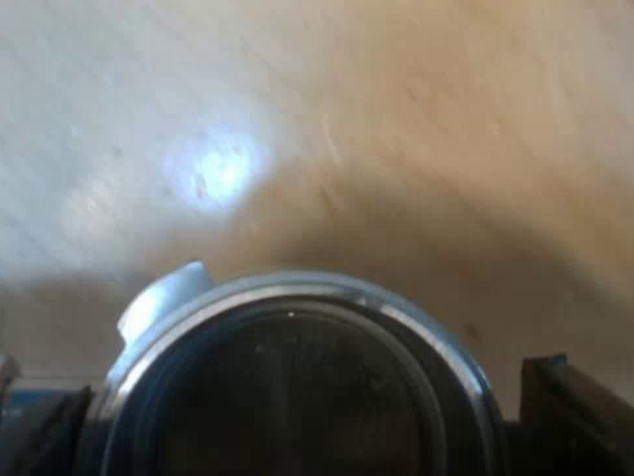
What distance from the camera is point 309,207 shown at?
0.568 ft

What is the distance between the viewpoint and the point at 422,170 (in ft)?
0.562

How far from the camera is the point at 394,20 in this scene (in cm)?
16.6

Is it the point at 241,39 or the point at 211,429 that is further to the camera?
the point at 241,39

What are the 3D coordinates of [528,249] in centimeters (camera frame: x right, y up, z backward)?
(4.6, -0.2, -17.5)

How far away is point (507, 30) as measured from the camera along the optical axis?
166mm

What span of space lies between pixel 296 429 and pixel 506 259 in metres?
0.074

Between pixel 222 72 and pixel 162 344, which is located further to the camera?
pixel 222 72

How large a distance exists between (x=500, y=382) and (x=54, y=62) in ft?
0.391

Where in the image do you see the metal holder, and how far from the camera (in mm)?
(294, 436), 122 mm

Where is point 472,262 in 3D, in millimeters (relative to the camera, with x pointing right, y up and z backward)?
(34, -5, -175)

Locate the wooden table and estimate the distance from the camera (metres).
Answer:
(255,96), 0.169 metres

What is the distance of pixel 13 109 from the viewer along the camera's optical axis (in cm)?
17.0

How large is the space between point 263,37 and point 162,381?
0.082 m

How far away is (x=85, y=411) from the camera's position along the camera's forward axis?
10.5 cm

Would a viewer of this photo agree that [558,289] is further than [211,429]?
Yes

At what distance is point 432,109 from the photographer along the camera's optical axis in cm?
16.9

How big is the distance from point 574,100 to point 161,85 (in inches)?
3.38

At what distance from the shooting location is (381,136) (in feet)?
0.558
